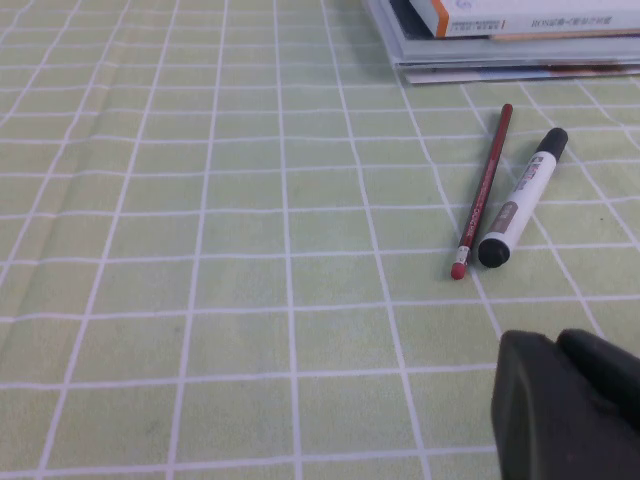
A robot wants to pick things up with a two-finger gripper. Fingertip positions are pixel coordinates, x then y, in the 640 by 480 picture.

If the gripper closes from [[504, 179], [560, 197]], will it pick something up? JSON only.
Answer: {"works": true}

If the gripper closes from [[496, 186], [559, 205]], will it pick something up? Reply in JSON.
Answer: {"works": true}

